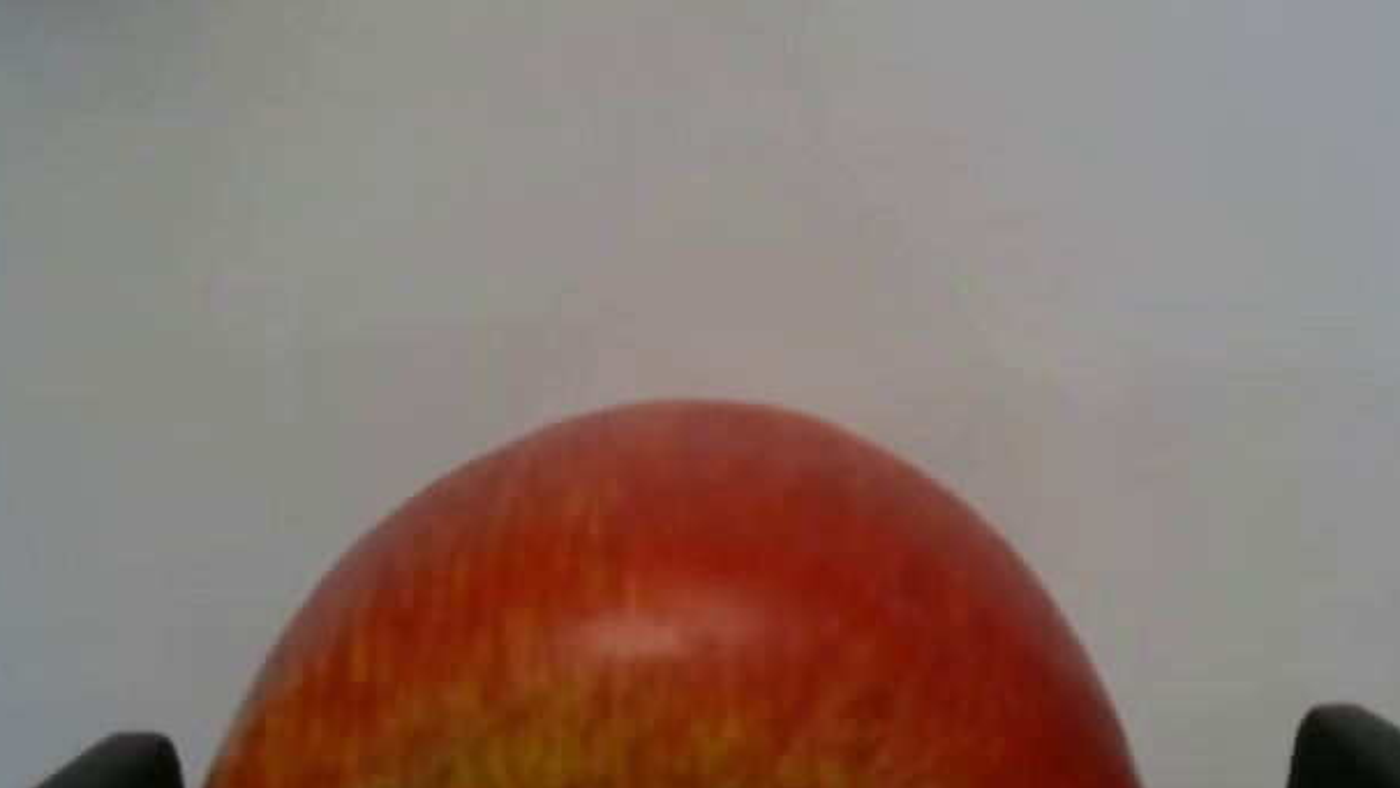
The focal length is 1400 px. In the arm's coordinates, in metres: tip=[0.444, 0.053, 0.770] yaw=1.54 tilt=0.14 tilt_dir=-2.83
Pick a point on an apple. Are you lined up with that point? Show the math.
Apple: pixel (687, 673)
Spot straight below the gripper: (743, 739)
Error right in the image: about -0.005 m
Error up in the image: about 0.017 m
Image right, in the arm's axes = (cos(yaw), sin(yaw)) = (cos(1.54), sin(1.54)) = (0.031, 1.000)
Image up, in the arm's axes = (-sin(yaw), cos(yaw)) = (-1.000, 0.031)
Move = error right * image right + error up * image up = -0.005 * (0.031, 1.000) + 0.017 * (-1.000, 0.031) = (-0.017, -0.004) m
Goal = tip + move = (0.444, 0.053) + (-0.017, -0.004) = (0.427, 0.049) m
Length of the move = sqrt((-0.017)^2 + (-0.004)^2) = 0.017 m
Lined up (within 0.02 m)? 0.017 < 0.02, so yes
